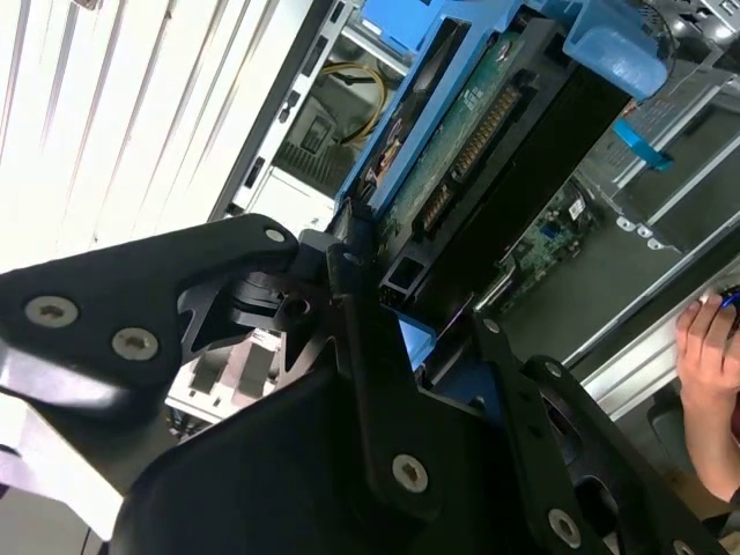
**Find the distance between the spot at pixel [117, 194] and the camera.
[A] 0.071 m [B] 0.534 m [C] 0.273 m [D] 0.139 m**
B

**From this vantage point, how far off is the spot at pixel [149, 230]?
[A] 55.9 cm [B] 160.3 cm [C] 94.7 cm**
A

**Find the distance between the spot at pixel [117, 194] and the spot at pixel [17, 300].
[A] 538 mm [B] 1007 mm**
A

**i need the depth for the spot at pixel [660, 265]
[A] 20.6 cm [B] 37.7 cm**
B

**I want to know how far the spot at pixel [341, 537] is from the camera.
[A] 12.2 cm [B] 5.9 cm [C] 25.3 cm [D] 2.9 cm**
B

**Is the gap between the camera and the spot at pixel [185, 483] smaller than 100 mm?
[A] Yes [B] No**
A

